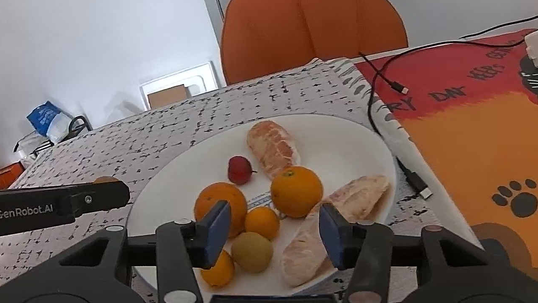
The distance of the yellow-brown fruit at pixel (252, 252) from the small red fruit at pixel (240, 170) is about 10.2 cm.
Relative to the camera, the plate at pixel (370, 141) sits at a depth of 23.6 cm.
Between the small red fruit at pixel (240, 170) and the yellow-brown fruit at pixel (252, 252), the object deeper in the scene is the small red fruit.
